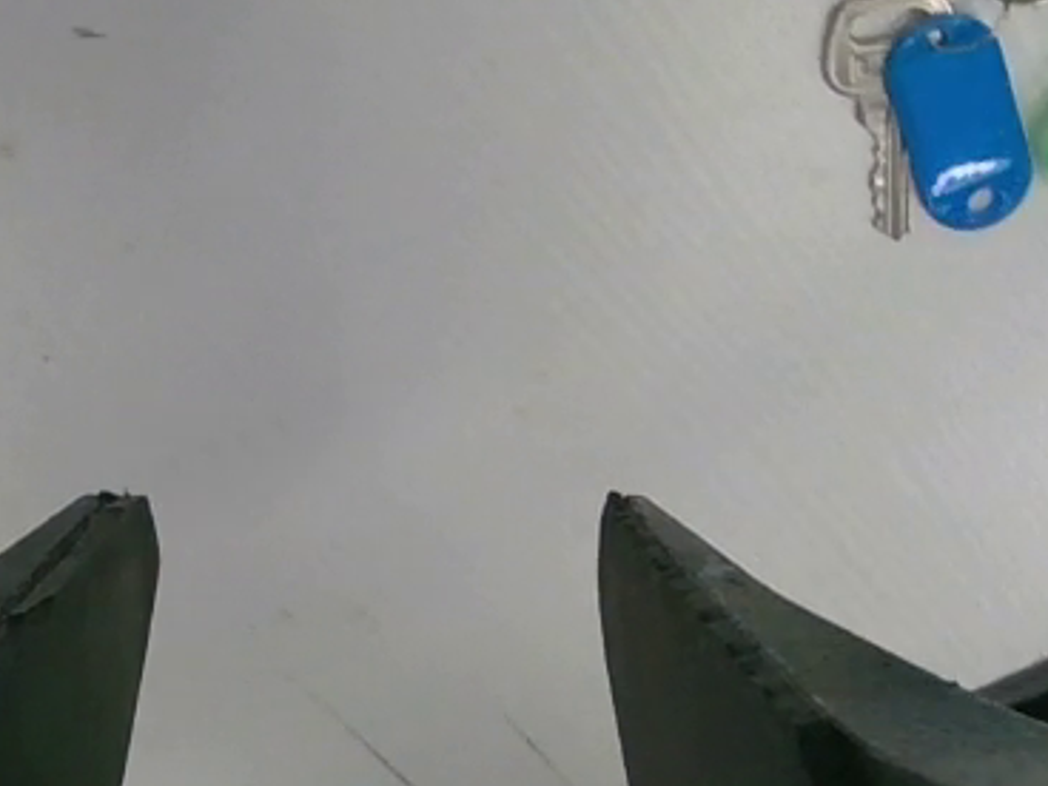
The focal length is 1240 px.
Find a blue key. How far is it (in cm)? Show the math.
Position in the image: (949, 84)
Edge pixels: (929, 18), (990, 226)
Apparent span = √((990 - 929)² + (226 - 18)²) = 217 px
Physical span ≈ 4.5 cm
Distance from the camera = focal length × physical span / apparent span = 1240 × 4.5 / 217 = 25.7 cm
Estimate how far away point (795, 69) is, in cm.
25.5
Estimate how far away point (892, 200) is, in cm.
26.7
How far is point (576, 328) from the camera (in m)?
0.294
